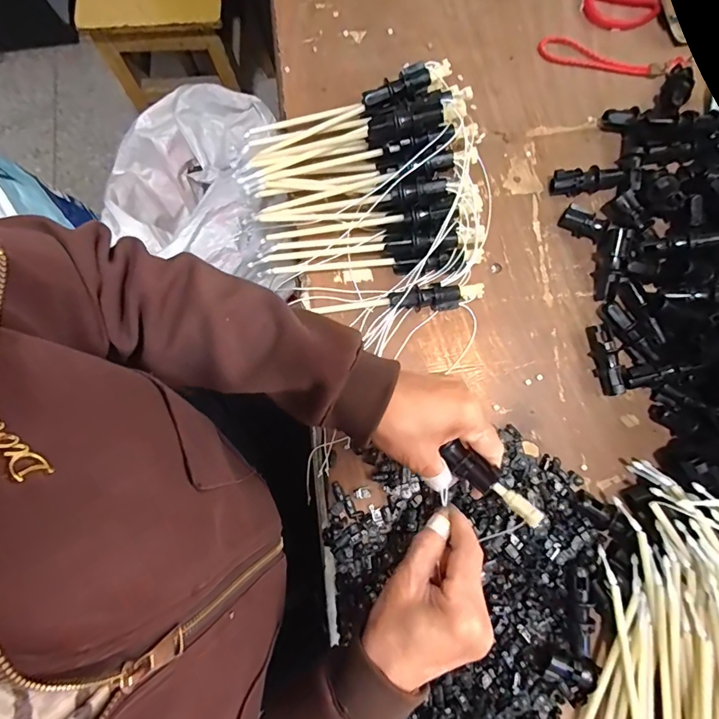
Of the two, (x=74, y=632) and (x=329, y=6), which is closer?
(x=74, y=632)

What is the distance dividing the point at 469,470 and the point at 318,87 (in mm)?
414

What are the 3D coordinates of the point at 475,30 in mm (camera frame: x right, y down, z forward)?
(126, -358, 476)

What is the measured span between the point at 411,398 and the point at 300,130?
30.9 centimetres

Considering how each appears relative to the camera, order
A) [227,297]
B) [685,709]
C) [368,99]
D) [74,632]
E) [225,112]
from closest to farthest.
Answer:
[74,632]
[227,297]
[685,709]
[368,99]
[225,112]

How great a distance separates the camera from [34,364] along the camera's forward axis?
183 mm

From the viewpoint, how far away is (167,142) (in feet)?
2.475

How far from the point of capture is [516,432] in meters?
0.406

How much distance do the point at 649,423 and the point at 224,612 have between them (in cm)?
39.3

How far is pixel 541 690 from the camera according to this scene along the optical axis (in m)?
0.363

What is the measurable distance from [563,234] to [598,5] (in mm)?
264

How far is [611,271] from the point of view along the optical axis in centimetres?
41.1

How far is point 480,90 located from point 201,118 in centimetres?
51.8

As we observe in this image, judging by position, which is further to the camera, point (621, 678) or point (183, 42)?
point (183, 42)

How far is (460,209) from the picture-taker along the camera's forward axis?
0.394 m

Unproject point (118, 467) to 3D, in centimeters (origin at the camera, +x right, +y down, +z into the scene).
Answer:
(-10.8, 4.9, 19.7)

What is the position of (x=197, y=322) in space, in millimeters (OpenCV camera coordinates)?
(-101, -23, 273)

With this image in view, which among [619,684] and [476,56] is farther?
[476,56]

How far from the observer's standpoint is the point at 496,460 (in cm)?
30.9

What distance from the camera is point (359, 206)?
1.347 feet

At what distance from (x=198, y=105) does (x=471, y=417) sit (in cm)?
73.8

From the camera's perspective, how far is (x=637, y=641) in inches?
13.85

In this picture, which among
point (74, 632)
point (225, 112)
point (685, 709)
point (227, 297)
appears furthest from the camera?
point (225, 112)
